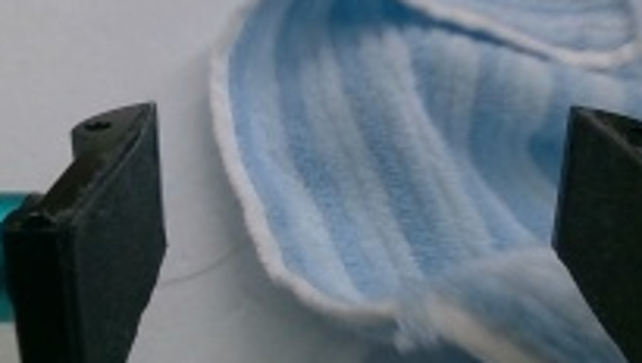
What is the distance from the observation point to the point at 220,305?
0.498 ft

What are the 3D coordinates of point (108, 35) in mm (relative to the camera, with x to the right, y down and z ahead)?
(-62, -42, 191)

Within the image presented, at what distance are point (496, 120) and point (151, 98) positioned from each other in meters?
0.09

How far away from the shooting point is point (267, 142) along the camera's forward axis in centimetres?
17.1

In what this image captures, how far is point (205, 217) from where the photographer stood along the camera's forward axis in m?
0.16

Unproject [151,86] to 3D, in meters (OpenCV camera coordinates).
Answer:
(-0.047, -0.026, 0.183)

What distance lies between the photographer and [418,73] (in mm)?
173

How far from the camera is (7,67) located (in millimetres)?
176

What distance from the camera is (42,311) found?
7.0 cm

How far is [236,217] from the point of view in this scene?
16.6cm

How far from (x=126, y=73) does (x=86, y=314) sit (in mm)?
124

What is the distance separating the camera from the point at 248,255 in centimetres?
16.0

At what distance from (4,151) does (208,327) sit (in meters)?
0.07

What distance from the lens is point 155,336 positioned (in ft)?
0.47

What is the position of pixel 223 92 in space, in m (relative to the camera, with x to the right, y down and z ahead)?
(-0.025, -0.023, 0.173)

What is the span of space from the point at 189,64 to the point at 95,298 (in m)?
0.13
